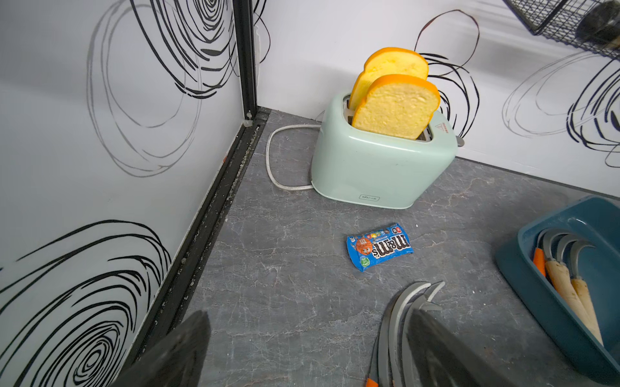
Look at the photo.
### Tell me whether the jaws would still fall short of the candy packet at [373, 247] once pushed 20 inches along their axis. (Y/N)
N

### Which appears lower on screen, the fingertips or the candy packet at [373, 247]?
the fingertips

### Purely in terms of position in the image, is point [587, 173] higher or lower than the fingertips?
higher

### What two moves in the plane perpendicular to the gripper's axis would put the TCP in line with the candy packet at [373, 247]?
right by 119 millimetres; down by 171 millimetres

